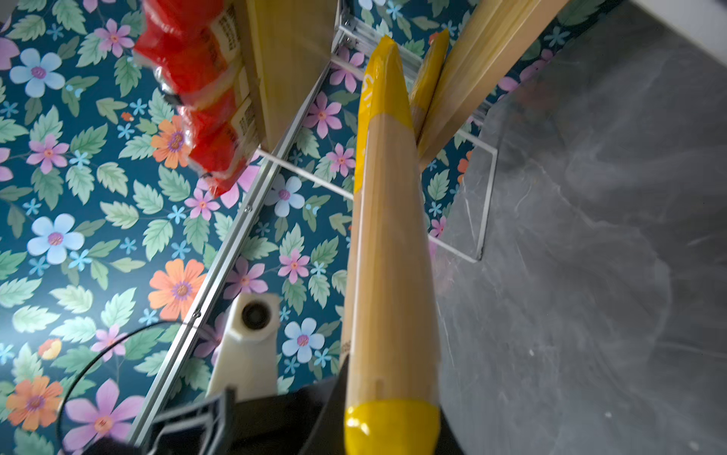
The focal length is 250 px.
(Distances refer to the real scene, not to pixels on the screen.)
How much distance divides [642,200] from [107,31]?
89.0cm

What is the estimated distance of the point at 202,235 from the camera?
0.532 meters

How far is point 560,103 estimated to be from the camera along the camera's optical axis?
34.8 centimetres

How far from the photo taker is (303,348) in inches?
22.04

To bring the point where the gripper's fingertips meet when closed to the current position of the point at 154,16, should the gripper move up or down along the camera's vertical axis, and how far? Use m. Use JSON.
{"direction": "up", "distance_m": 0.160}

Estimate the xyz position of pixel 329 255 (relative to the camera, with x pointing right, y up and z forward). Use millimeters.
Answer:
(-115, -77, 581)

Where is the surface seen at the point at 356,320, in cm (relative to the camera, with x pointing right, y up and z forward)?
(-0.7, -2.7, 7.2)

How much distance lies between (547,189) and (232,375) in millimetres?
354

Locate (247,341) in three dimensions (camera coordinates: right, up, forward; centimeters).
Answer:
(-10.0, -8.6, 19.0)

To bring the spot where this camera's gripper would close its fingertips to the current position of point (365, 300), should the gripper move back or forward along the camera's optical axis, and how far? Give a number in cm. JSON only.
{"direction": "back", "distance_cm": 2.2}

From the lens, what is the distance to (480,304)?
1.082 feet

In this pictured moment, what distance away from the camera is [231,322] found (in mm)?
189

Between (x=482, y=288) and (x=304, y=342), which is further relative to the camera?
(x=304, y=342)

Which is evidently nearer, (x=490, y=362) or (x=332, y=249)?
(x=490, y=362)

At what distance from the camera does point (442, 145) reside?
222mm

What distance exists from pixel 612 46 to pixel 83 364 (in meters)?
0.964

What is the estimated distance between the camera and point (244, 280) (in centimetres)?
54.4

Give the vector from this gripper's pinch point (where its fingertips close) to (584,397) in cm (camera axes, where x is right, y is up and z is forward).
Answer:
(14.7, -7.0, 8.9)

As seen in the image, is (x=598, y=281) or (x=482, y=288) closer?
(x=598, y=281)

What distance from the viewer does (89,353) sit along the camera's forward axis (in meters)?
0.484

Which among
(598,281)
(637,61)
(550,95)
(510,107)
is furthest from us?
(510,107)

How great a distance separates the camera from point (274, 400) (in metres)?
0.172

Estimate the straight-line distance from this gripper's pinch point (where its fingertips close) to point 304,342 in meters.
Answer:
0.536

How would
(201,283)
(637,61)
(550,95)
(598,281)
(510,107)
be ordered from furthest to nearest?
(201,283)
(510,107)
(550,95)
(637,61)
(598,281)

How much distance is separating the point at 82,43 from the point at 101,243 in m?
0.372

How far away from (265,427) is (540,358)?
22.4 cm

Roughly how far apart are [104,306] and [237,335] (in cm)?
53.4
